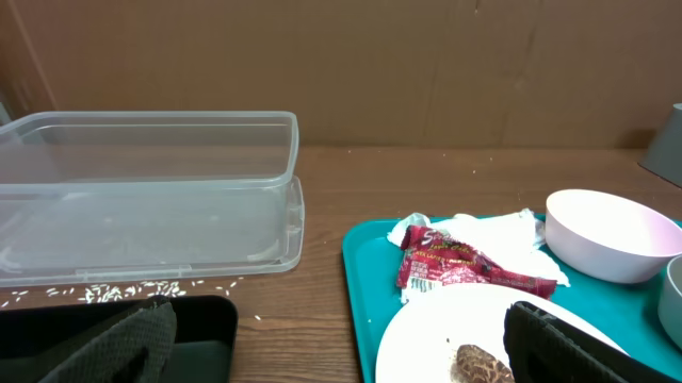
### Someone directly behind the camera, looking where it looks, wants to face the black tray seen at <36, 329>. Should they turn left or right?
(A) left (B) right
(A) left

### Would it be wrong to say the gripper is to the left of the red sauce packet seen at <443, 262> in the wrist camera image?
(A) yes (B) no
(B) no

